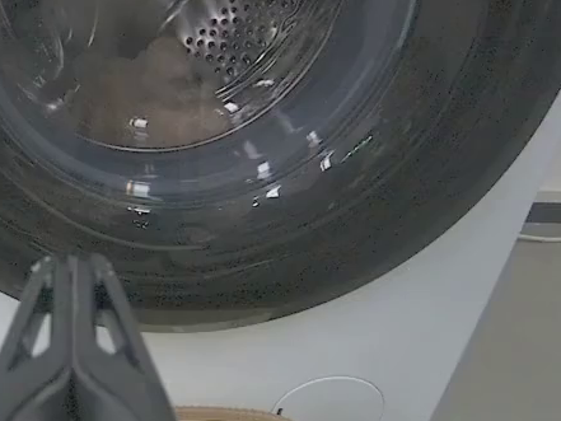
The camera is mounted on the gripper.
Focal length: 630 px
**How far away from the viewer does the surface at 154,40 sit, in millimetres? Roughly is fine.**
471 millimetres

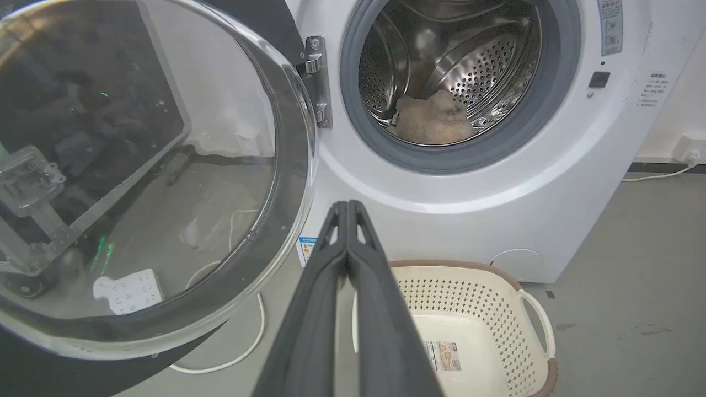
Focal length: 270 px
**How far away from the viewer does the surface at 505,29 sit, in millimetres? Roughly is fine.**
602 millimetres

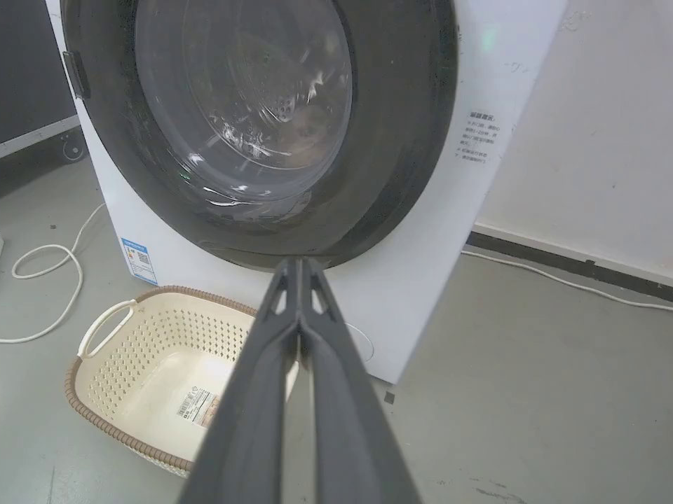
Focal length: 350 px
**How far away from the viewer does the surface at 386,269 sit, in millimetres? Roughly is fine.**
478 millimetres

